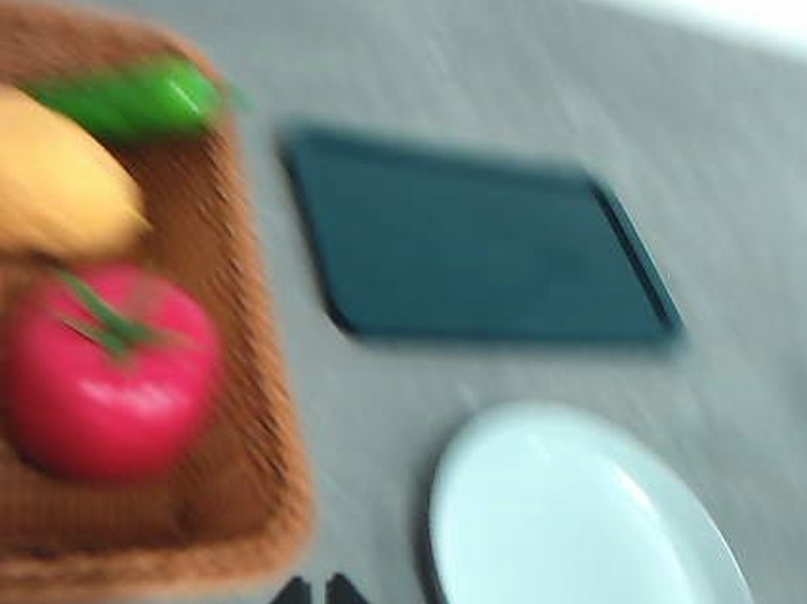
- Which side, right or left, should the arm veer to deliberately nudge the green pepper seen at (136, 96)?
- Left.
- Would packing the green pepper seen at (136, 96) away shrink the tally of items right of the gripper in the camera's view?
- No.
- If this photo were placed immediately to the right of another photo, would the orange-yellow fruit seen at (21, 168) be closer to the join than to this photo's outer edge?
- Yes.
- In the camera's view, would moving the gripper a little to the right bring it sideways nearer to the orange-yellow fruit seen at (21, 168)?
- No.
